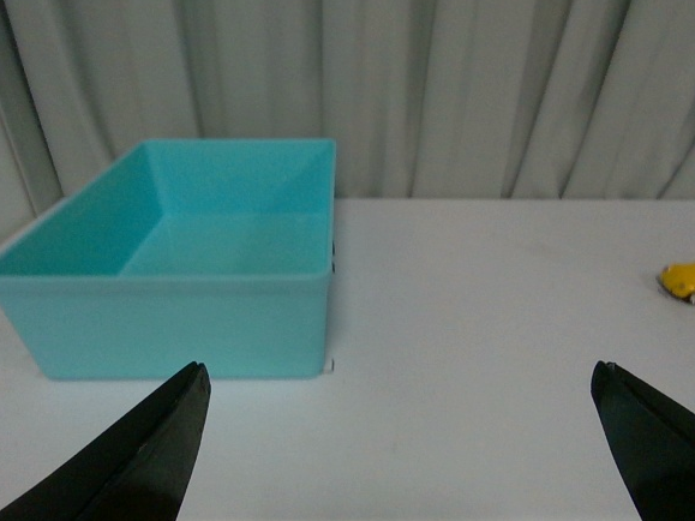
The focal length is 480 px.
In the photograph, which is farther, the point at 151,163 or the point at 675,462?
the point at 151,163

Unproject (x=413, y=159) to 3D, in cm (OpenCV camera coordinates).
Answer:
(8.9, -13.7, 64.8)

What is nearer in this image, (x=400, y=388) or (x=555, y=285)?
(x=400, y=388)

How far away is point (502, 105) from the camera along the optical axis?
1.962 ft

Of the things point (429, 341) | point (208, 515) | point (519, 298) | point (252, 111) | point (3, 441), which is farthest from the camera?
point (252, 111)

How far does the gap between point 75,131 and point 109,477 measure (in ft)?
2.136

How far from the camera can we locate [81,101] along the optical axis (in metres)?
0.590

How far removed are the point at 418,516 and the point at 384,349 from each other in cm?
15.9

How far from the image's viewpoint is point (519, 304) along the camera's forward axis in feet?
1.730

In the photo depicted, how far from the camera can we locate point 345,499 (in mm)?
320

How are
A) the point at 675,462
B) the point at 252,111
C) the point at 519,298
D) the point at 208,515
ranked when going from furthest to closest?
the point at 252,111 → the point at 519,298 → the point at 208,515 → the point at 675,462

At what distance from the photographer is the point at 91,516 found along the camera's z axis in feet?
0.204

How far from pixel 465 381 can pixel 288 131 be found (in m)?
0.386

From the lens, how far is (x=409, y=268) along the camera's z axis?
58.9 centimetres

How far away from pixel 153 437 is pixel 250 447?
30.1 cm

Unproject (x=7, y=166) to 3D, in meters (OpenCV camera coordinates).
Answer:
(-0.416, -0.116, 0.585)

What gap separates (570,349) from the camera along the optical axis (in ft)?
1.525

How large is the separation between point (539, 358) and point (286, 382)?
23.8 centimetres

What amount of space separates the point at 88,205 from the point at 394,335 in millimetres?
329

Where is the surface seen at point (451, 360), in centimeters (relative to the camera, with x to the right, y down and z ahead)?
(9.6, 9.2, 43.8)

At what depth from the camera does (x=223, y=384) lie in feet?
1.326

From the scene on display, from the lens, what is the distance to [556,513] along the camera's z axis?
0.318m
